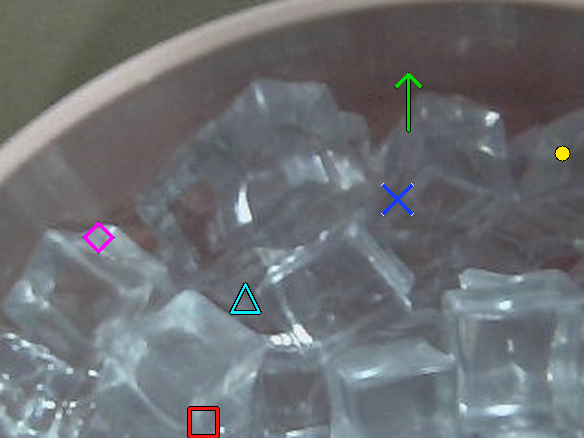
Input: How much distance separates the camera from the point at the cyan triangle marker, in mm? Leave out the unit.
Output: 165
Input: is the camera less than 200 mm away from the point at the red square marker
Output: yes
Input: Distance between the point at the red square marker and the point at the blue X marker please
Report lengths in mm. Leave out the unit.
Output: 57
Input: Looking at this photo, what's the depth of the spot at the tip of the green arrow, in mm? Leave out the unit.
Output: 154
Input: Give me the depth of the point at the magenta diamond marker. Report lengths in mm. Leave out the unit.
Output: 161
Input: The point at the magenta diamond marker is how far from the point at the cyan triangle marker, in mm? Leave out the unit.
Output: 31
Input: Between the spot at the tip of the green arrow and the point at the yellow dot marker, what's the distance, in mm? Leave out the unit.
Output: 32
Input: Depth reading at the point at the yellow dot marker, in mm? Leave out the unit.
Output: 159
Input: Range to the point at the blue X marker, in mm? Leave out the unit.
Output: 162
